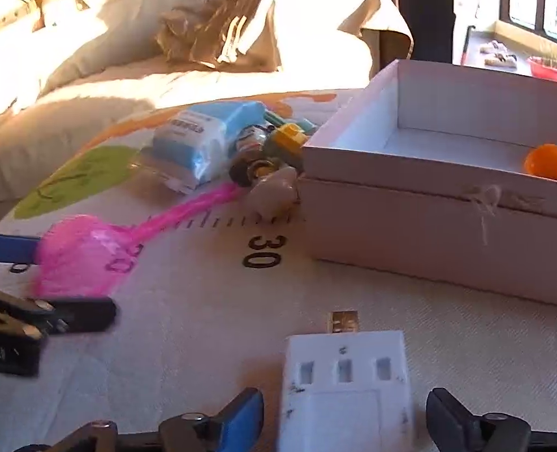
### How far does the spot at pixel <248, 22> lie from the point of view of this shot?
89.4 cm

### Distance between the open cardboard box seen at <479, 248> and the white USB hub seen at <344, 372> please
9.6 cm

### How much deeper does the open cardboard box seen at <479, 248> sit in the image than the white USB hub seen at <344, 372>?
4.9 cm

### the spot at pixel <82, 368> further from lens than the spot at pixel <201, 37>
no

### Tell me the distance between the camera and the spot at pixel <269, 243>.
25.8 cm

### Check: the spot at pixel <9, 115> nearer than 280 cm to camera?
yes

